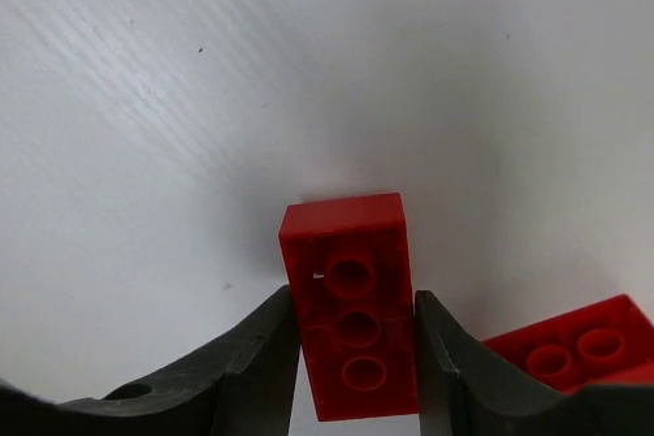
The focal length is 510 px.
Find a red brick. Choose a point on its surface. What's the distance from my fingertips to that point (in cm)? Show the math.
Where the fingertips would meet: at (356, 300), depth ≈ 14.9 cm
Red brick: at (350, 306), depth ≈ 13.3 cm
Forward = object depth − fingertip depth = 13.3 − 14.9 = -1.6 cm
Right of the fingertips ≈ -0.1 cm
Down from the fingertips ≈ 0.0 cm
Total distance = √(forward² + right² + down²) = √((-1.6)² + (-0.1)² + 0.0²) = 1.6 cm
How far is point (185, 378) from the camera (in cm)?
8.1
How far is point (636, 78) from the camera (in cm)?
13.3
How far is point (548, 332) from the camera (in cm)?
16.1
